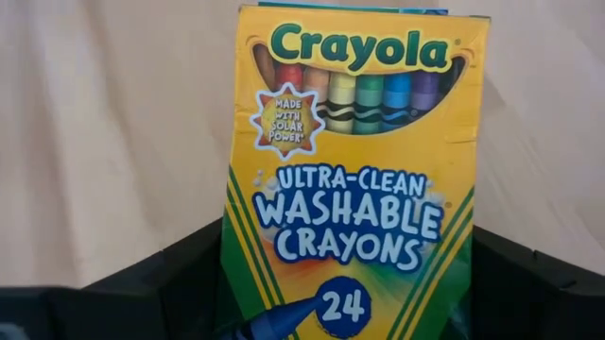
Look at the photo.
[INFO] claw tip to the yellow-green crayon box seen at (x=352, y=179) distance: 33 mm
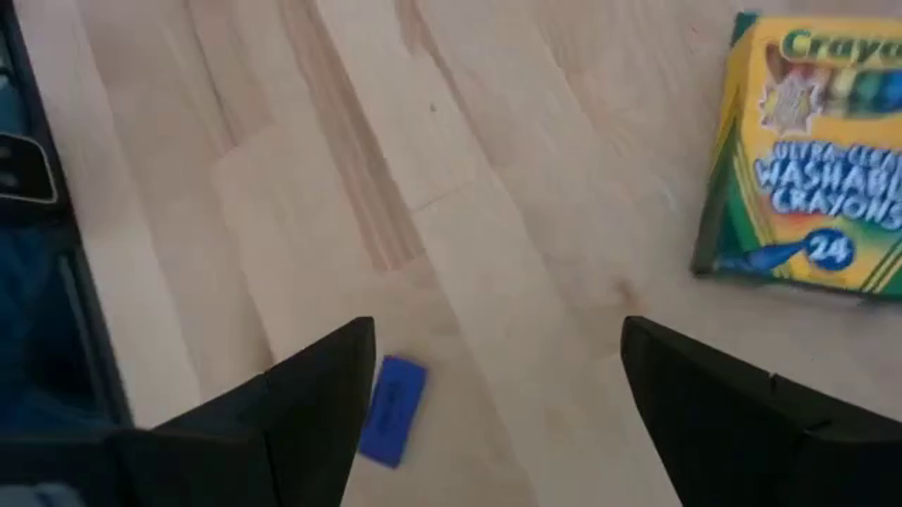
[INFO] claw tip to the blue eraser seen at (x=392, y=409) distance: 116 mm
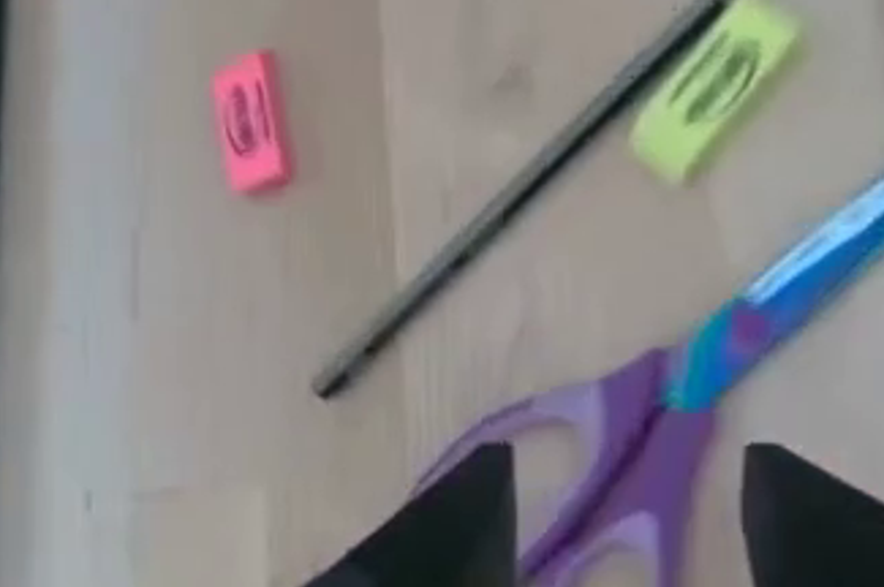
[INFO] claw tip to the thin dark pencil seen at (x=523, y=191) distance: 147 mm
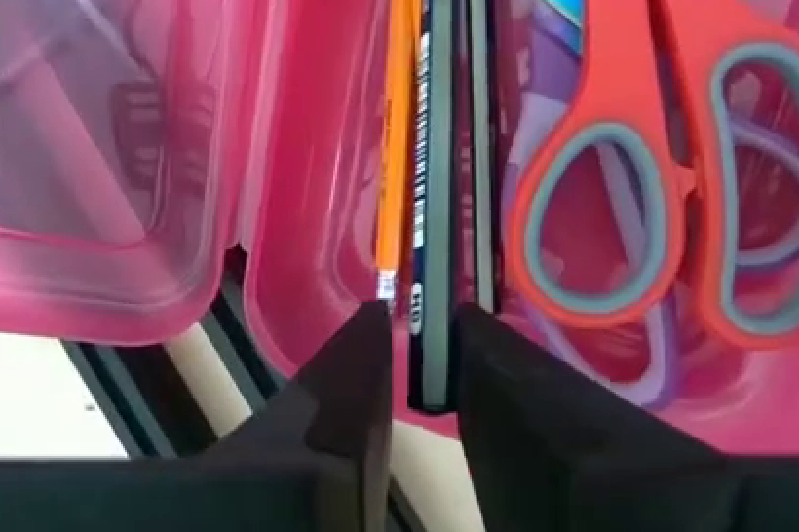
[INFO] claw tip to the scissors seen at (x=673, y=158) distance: 73 mm
